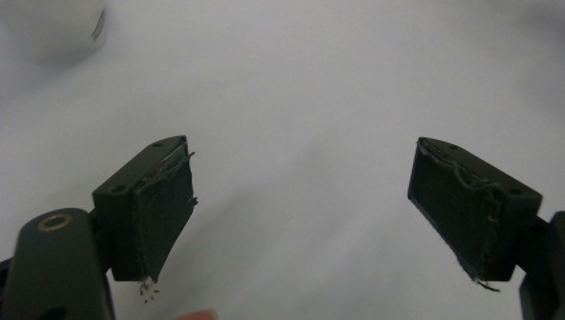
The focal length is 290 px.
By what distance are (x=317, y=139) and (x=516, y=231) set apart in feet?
0.343

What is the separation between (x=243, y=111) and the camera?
6.32 inches

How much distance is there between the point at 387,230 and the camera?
0.478 feet

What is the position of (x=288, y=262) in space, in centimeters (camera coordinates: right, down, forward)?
(0.3, 4.5, 12.8)

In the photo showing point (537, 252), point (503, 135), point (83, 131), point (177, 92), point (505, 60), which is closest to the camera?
point (537, 252)

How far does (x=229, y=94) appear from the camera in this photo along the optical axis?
0.538 ft

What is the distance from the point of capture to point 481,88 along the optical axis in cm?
21.7

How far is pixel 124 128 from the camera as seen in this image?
0.461ft

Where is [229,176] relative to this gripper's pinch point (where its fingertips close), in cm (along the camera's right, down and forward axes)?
(-3.0, 1.2, 3.3)

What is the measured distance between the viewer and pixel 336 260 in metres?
0.133

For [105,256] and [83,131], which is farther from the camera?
[83,131]

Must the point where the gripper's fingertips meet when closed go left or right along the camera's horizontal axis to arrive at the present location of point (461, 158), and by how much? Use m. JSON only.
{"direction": "right", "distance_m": 0.047}

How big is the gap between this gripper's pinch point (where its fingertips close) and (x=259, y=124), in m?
0.056

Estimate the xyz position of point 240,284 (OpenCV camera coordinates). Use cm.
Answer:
(-1.7, 5.1, 12.0)

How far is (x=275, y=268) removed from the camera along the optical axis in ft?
0.412

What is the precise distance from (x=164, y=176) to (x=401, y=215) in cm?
12.2

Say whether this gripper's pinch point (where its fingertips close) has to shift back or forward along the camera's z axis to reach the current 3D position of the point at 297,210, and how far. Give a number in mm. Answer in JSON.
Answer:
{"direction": "forward", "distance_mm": 33}

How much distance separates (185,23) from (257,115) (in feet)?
0.267

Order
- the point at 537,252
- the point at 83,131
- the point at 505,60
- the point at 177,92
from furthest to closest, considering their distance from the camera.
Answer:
the point at 505,60
the point at 177,92
the point at 83,131
the point at 537,252

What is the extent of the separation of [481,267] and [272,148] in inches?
4.07

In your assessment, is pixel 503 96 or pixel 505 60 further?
pixel 505 60

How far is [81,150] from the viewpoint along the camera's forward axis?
0.430 feet

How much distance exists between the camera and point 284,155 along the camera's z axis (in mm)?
153

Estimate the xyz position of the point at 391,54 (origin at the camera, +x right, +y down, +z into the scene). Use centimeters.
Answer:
(8.0, -7.9, 21.3)

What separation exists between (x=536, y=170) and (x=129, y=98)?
253 mm

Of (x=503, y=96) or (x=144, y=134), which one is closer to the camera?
(x=144, y=134)
